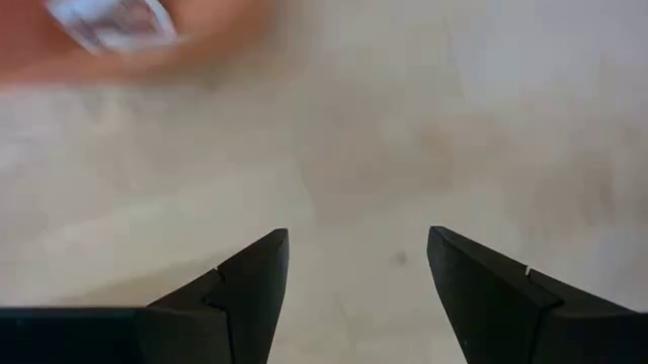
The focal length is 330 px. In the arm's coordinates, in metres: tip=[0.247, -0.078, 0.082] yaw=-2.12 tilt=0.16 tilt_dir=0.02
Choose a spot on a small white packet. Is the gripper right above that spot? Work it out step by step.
Small white packet: at (113, 25)
Where the gripper would land: (356, 181)
Offset right in the image ≈ -0.138 m
Offset up in the image ≈ 0.088 m
Image right, in the arm's axes = (cos(yaw), sin(yaw)) = (cos(-2.12), sin(-2.12)) = (-0.522, -0.853)
Image up, in the arm's axes = (-sin(yaw), cos(yaw)) = (0.853, -0.522)
Move = offset right × image right + offset up × image up = -0.138 × (-0.522, -0.853) + 0.088 × (0.853, -0.522) = (0.147, 0.072) m
Target = tip + move = (0.247, -0.078) + (0.147, 0.072) = (0.394, -0.006) m
Distance to move = √(0.147² + 0.072²) = 0.164 m
Lined up (within 0.02 m)? 0.164 ≥ 0.02, so no
